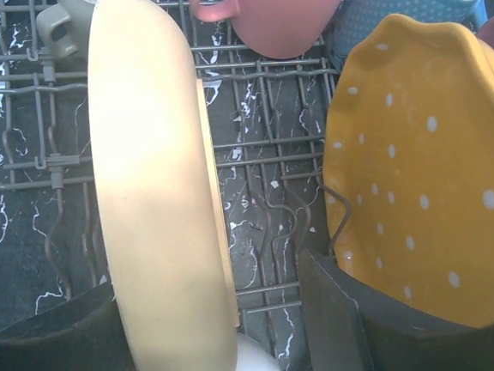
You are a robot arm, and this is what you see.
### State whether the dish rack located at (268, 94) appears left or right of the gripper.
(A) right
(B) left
A

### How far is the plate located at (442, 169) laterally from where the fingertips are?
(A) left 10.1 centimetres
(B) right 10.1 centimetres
B

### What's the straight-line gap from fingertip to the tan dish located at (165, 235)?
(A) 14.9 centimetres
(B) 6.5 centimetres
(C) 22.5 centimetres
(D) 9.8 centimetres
B

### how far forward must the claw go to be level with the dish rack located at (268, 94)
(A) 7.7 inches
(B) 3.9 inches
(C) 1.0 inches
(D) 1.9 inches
A

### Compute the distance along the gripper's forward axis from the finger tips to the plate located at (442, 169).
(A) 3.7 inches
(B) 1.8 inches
B

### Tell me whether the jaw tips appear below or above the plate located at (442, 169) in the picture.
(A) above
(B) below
B

